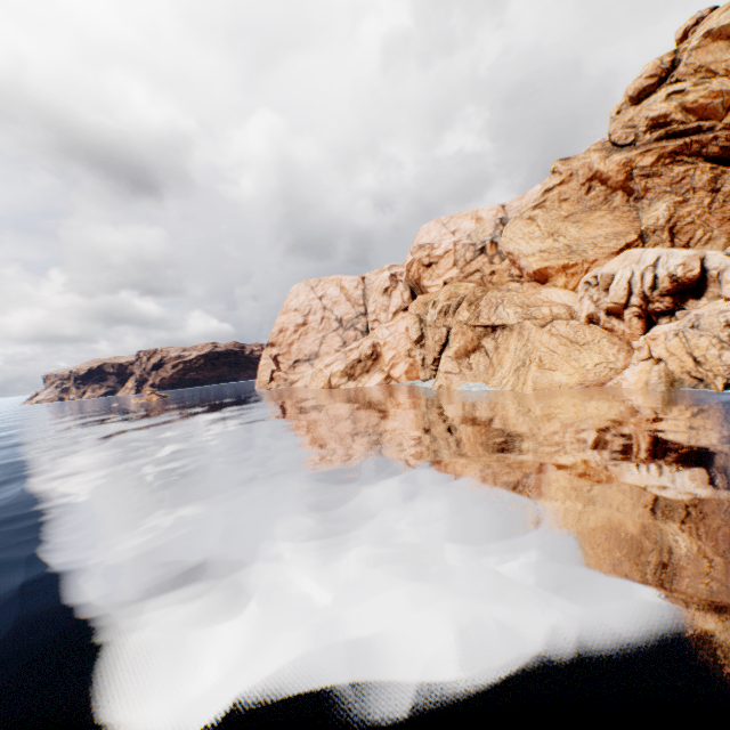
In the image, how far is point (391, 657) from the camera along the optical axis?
7336 millimetres

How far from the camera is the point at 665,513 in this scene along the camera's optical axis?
11555mm

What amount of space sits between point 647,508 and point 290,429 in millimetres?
25778

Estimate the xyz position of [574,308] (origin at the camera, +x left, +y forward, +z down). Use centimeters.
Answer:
(-2652, 4625, -715)

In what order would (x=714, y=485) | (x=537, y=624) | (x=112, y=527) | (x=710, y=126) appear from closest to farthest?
1. (x=537, y=624)
2. (x=714, y=485)
3. (x=112, y=527)
4. (x=710, y=126)

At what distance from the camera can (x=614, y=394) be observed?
31.9 meters

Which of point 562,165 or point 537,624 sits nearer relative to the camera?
point 537,624

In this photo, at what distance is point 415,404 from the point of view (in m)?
38.3

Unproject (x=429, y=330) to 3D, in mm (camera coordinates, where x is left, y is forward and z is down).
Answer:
(-9628, 54531, -5198)

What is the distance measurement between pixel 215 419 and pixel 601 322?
46.5m

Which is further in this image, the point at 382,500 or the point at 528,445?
the point at 528,445

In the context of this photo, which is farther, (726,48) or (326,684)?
(726,48)

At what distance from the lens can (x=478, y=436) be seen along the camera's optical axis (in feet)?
76.0

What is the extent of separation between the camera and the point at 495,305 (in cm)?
5038

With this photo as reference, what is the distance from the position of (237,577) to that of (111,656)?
3180mm

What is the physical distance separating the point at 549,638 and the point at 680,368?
3360cm

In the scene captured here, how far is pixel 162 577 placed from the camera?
36.3 feet

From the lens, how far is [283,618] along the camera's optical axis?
8758 millimetres

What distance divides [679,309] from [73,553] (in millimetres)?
49926

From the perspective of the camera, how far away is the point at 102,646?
27.9 feet

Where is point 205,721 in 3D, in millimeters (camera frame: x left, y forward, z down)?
(2800, 6422, 6271)

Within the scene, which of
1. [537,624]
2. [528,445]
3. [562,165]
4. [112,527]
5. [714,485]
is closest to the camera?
[537,624]

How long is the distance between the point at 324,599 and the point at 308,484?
863 cm
